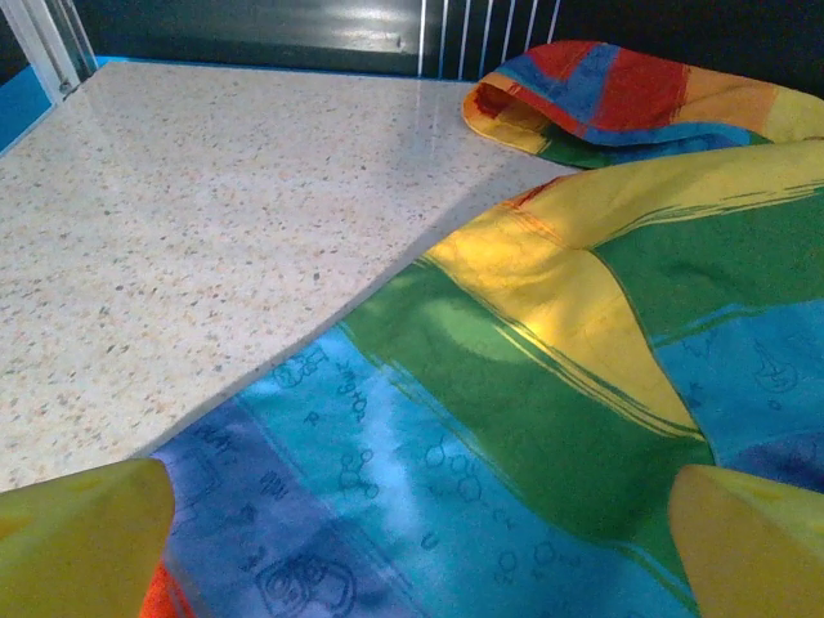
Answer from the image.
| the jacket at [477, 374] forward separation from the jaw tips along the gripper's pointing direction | 11.1 centimeters. |
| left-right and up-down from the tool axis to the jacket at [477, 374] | Right 2.4 centimeters, down 4.9 centimeters. |
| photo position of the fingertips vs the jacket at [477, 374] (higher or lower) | Lower. |
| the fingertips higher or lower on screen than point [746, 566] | Higher. |
